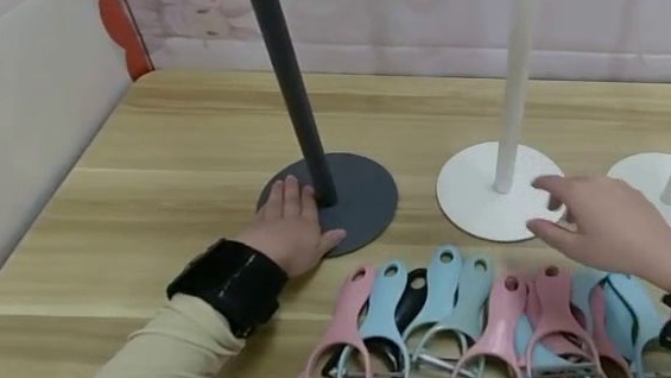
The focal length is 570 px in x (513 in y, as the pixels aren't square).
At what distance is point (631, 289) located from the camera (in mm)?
483

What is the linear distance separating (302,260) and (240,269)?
0.069 m

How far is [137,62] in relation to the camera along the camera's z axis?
773 mm

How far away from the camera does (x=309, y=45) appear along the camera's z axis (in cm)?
71.3

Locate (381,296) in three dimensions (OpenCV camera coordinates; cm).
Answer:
(4.1, 10.1, 51.8)

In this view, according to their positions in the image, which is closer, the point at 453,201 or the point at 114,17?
the point at 453,201

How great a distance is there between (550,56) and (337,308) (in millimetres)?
418

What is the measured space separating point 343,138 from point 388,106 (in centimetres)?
8.0

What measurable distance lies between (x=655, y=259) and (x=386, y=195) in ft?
0.998

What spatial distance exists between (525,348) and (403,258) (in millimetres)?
142

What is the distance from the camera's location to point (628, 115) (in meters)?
0.653

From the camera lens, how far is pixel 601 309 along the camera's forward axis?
0.478 meters

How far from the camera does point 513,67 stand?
17.32 inches

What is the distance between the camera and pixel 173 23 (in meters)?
0.735

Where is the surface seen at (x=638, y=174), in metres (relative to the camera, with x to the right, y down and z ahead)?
(0.315, -0.011, 0.556)

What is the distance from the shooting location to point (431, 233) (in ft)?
1.862

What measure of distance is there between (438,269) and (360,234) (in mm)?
88

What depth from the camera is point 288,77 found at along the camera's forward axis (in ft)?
1.523

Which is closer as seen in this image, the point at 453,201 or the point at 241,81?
the point at 453,201

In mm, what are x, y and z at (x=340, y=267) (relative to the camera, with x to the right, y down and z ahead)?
(7, 78, 555)
